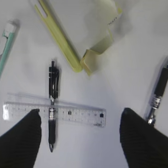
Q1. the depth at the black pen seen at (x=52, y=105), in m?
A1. 0.273 m

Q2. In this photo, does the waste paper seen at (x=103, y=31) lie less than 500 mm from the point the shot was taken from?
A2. yep

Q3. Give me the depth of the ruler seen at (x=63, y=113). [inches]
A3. 10.8 in

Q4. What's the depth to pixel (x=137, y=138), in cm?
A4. 9.1 cm

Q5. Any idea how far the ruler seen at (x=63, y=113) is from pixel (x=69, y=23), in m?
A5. 0.140 m

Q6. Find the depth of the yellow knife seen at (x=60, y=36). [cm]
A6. 25.1 cm

